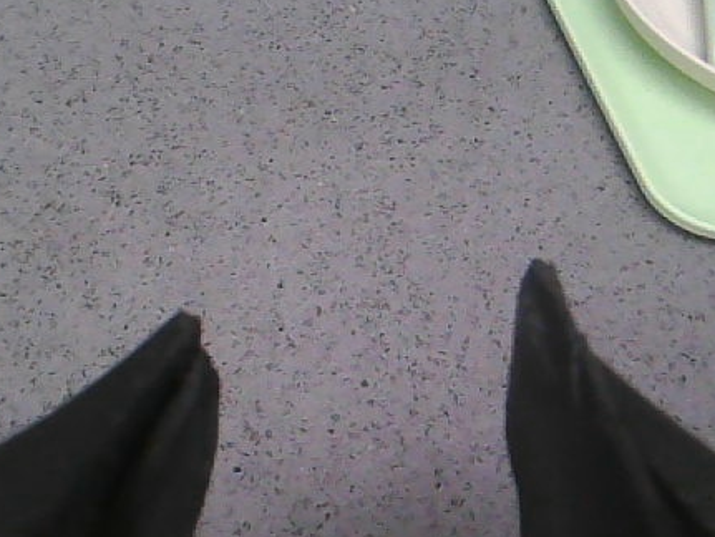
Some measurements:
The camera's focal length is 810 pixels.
[request] how far is the point at column 262, row 0 from the point at column 586, row 196 in real life
I need it in centimetres.
[reply] about 19.8 centimeters
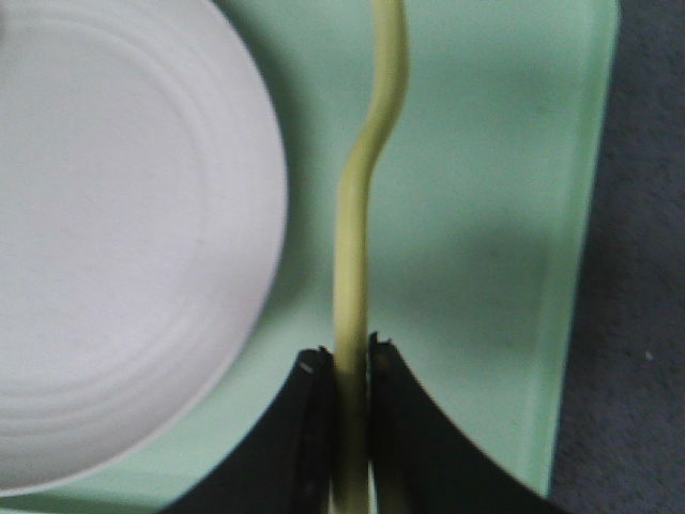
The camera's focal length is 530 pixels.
[request] how far is the point at column 581, row 105 from the point at column 610, row 228 in real life
I need it in centimetres.
[reply] about 5.3 centimeters
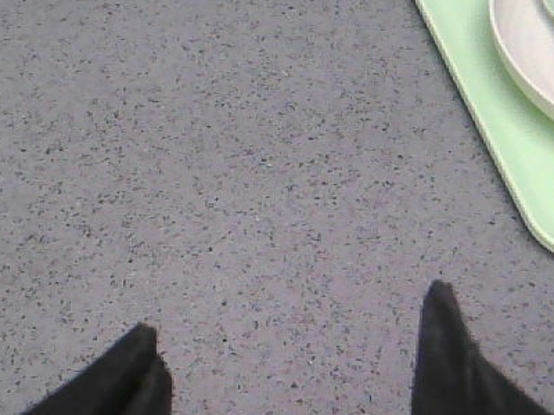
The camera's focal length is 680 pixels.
[request] how far is the point at column 9, row 71 from the point at column 40, row 257 in real life
I need it in centimetres.
[reply] about 14.5 centimeters
